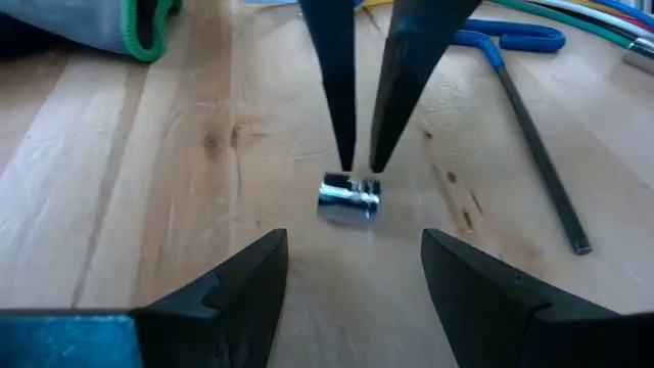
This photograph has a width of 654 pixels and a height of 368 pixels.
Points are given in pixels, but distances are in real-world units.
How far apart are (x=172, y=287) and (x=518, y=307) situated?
3.72 inches

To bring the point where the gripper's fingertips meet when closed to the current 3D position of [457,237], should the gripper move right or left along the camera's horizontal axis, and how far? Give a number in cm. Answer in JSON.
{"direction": "right", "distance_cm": 3.7}

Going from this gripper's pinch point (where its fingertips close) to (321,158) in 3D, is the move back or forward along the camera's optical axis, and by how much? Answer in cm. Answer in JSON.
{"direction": "forward", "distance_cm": 3.3}

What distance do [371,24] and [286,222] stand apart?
0.568 feet

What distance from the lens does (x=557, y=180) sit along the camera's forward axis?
0.138 m

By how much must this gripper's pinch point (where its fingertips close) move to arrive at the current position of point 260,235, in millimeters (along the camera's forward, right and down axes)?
(7, -34, -2)

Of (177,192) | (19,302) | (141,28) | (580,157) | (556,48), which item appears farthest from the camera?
(556,48)

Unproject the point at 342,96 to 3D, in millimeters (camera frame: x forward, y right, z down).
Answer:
(113, 5, -31)

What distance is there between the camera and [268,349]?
0.279ft

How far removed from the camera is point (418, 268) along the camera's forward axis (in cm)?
11.2

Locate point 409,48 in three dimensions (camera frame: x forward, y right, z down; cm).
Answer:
(10.5, 2.6, -4.4)

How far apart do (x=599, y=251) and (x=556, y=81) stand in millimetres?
120

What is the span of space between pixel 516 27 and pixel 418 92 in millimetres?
164

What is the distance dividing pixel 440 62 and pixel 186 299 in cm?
19.4

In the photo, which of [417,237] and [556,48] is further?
[556,48]

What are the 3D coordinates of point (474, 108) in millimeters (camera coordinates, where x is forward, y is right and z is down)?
(172, 76, -41)

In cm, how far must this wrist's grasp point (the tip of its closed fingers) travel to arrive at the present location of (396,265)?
1.5

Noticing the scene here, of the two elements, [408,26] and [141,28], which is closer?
[408,26]

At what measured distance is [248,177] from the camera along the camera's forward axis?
0.134 meters

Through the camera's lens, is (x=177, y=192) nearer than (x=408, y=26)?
No

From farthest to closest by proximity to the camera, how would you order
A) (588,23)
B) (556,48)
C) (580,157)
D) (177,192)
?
(588,23)
(556,48)
(580,157)
(177,192)

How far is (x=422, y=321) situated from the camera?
0.100 m

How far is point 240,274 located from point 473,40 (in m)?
0.213

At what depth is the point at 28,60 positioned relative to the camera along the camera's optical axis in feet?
0.584

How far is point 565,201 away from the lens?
0.131 meters

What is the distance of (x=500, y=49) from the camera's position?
216 millimetres

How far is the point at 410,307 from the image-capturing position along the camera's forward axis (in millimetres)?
103
